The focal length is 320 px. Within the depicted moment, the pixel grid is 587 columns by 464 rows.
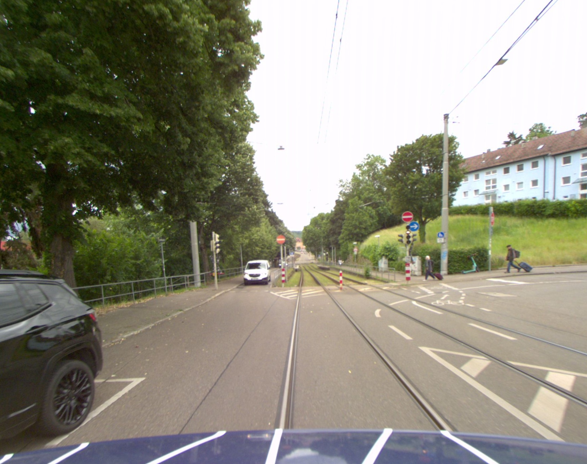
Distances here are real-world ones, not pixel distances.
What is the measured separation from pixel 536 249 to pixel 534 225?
12.8 m

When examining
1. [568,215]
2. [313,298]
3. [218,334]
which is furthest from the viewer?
[568,215]

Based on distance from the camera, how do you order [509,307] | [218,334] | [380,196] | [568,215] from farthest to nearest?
1. [380,196]
2. [568,215]
3. [509,307]
4. [218,334]

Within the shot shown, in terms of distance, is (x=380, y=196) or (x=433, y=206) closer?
(x=433, y=206)

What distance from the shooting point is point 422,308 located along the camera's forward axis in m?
10.8

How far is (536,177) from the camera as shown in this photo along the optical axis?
51.0 meters

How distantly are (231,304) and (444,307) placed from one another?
8.18 m

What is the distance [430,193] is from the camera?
37181 millimetres

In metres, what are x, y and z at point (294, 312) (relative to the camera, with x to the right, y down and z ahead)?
(-0.02, 2.74, 10.75)

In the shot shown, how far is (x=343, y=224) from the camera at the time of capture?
238ft

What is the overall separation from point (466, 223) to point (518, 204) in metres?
5.76

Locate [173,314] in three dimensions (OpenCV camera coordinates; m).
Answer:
(-4.23, 2.88, 10.85)

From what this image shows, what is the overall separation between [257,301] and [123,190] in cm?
702

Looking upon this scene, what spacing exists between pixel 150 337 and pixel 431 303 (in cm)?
945

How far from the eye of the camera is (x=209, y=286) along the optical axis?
76.8ft

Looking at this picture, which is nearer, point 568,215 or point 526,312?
point 526,312

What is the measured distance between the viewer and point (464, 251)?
22.3m

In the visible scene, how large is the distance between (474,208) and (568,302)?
141 ft

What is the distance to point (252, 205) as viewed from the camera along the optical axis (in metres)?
23.7

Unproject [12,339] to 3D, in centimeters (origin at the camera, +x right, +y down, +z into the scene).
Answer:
(-239, 91, 255)

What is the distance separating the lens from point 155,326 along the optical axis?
8.84 metres

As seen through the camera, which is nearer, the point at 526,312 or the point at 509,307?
the point at 526,312

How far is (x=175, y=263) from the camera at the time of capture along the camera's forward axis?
2462 centimetres
